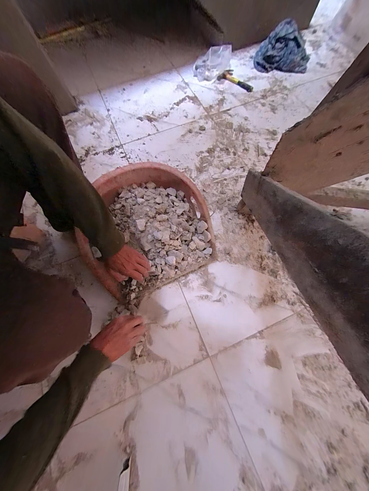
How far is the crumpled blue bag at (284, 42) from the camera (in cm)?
92.2
